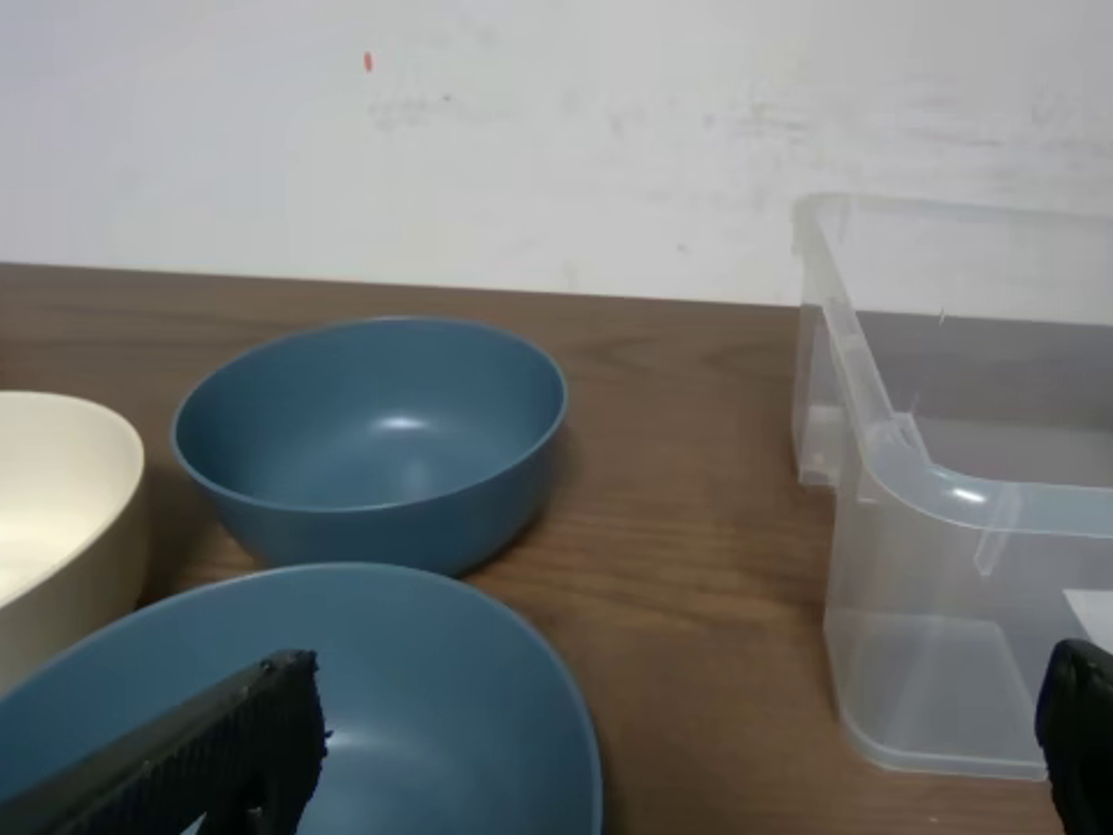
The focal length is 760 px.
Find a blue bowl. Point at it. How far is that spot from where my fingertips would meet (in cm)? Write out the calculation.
Where the fingertips would meet: pixel (658, 686), depth: about 9.5 cm
Blue bowl: pixel (365, 437), depth: about 40.1 cm
Forward = object depth - fingertip depth = 40.1 - 9.5 = 30.6 cm
Right of the fingertips: about -16.0 cm
Down from the fingertips: about -2.4 cm
Distance = sqrt(forward^2 + right^2 + down^2) = sqrt(30.6^2 + (-16.0)^2 + (-2.4)^2) = 34.6 cm
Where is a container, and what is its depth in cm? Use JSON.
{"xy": [1014, 332], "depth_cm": 44.1}
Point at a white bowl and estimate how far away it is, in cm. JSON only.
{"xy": [28, 455], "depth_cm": 33.3}
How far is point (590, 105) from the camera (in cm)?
52.8
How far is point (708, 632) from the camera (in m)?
0.32
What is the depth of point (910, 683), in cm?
23.8
